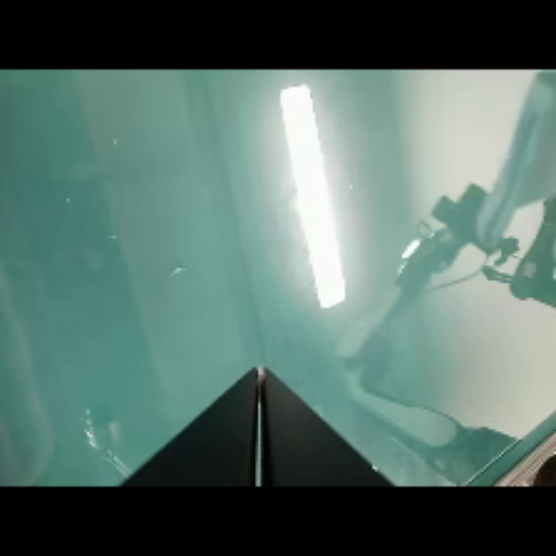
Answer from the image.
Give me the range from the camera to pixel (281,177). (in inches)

18.4 inches

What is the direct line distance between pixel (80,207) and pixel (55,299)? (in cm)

6.1 centimetres

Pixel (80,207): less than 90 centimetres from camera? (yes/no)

yes

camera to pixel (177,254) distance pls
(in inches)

16.8 inches

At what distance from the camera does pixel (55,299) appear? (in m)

0.382 metres

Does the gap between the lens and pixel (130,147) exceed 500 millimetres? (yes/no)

no

